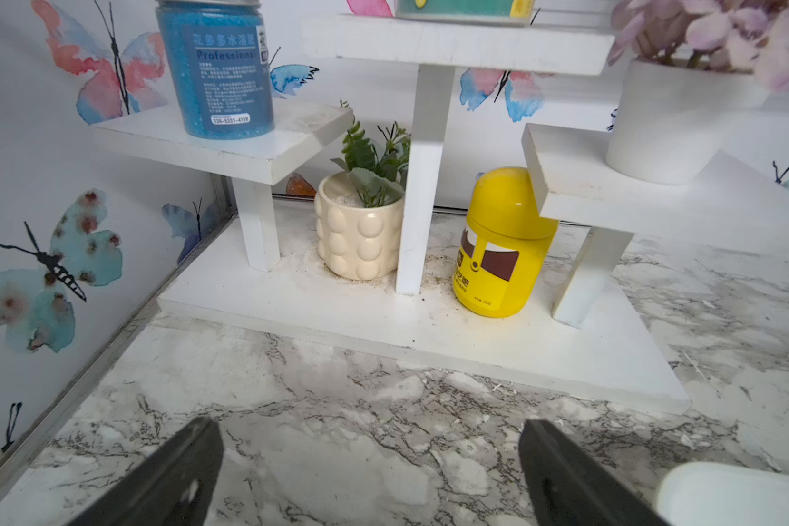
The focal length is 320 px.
The arm brings its fingertips to the storage box at (737, 493) by translating the gripper 0.19 m to the right, 0.08 m down and 0.03 m forward.
The off-center distance of the white shelf stand at (401, 337) from the gripper centerline is 0.03 m to the right.
The white shelf stand at (401, 337) lies ahead of the gripper tips, along the gripper axis, by 0.16 m.
